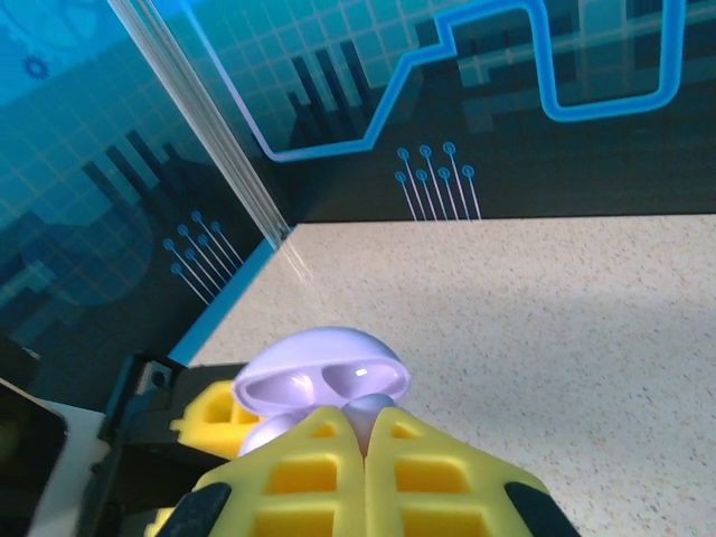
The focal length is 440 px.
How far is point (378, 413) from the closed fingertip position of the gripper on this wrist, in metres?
0.006

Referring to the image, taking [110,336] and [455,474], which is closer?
[455,474]

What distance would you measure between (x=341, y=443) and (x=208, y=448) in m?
0.08

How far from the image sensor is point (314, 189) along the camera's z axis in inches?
31.49

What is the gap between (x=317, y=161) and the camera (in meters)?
0.75

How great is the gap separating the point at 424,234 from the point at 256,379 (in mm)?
608

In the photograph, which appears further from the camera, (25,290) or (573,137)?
(25,290)

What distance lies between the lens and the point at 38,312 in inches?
23.19

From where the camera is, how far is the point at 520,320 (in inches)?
20.05

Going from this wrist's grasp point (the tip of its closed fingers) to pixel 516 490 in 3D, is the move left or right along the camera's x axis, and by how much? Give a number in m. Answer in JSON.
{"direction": "right", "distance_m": 0.020}

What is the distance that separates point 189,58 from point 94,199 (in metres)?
0.28

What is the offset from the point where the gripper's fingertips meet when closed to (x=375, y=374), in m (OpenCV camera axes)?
(0.003, -0.009, 0.019)

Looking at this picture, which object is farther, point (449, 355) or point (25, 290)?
point (25, 290)

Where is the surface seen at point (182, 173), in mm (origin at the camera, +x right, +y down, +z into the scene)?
(-306, -171, 755)

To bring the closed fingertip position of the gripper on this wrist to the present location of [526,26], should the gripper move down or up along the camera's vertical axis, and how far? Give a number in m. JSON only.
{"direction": "up", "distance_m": 0.300}

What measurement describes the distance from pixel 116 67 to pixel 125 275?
316 millimetres

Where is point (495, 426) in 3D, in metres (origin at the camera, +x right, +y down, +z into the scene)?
(0.133, 0.151, 0.429)

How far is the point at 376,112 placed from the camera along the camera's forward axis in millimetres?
626

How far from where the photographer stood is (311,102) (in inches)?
26.25

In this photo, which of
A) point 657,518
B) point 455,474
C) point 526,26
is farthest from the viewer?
point 526,26

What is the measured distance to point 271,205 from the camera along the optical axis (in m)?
0.88

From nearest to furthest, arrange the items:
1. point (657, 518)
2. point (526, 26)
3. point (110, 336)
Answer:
point (657, 518), point (526, 26), point (110, 336)

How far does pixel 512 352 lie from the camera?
18.98 inches

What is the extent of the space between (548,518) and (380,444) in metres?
0.03

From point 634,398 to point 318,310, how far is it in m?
0.42

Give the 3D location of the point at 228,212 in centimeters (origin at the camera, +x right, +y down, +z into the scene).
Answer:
(-25.1, -11.7, 83.9)

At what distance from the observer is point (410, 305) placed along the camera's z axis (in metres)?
0.60
